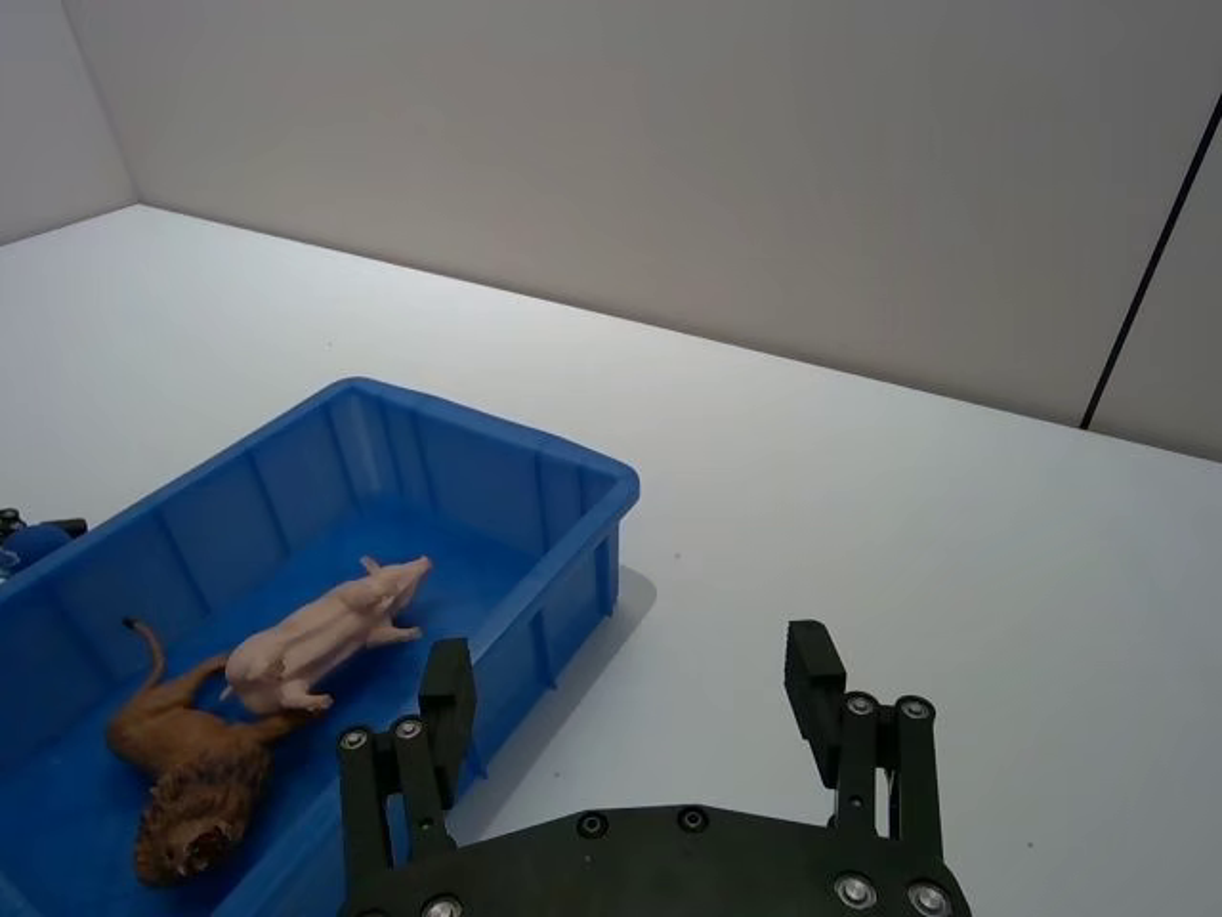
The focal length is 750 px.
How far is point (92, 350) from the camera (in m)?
0.574
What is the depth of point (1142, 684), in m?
0.312
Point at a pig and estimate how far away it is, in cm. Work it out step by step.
Location: (273, 669)
Edge pixels: (243, 703), (425, 576)
Size in pixels = √((425 - 243)² + (703 - 576)²) = 222 px
Physical size ≈ 8.7 cm
Distance from the camera = focal length · physical size / size in pixels = 750 · 8.7 / 222 = 29.4 cm
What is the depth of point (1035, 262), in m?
0.426
